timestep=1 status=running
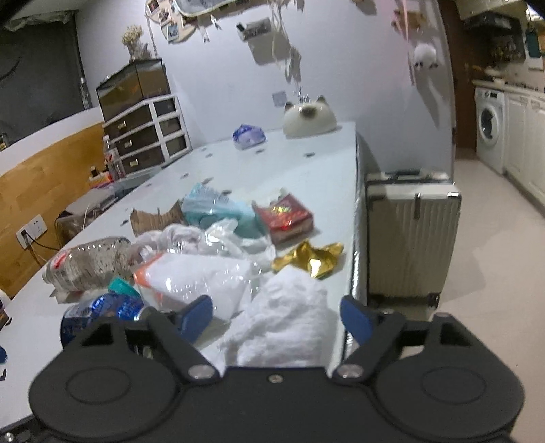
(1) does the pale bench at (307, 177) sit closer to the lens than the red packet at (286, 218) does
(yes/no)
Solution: no
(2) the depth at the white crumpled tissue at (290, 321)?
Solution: 15.8 cm
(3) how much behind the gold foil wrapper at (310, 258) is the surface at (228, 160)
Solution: 47.8 cm
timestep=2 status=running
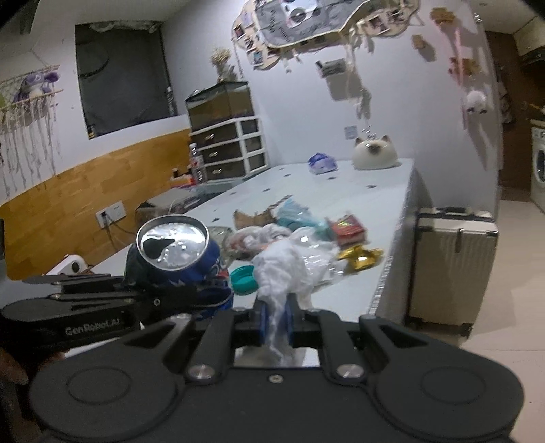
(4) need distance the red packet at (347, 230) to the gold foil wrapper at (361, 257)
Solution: 8.2 cm
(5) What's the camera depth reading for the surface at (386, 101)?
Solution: 88.7 cm
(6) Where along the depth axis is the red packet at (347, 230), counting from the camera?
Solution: 43.3 cm
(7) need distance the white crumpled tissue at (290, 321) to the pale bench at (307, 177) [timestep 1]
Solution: 35.0 cm
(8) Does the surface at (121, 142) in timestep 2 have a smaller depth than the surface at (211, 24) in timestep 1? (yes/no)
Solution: no
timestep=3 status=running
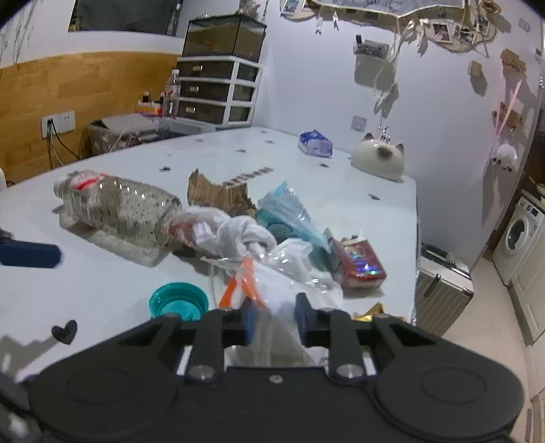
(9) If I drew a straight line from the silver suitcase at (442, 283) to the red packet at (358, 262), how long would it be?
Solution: 64.5 cm
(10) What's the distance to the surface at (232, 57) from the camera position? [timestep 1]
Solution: 82.9 cm
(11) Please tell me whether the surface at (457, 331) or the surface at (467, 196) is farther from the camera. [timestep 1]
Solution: the surface at (467, 196)
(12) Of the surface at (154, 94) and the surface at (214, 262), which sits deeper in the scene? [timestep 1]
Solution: the surface at (154, 94)
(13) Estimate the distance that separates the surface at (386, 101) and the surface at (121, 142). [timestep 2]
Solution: 134.9 cm
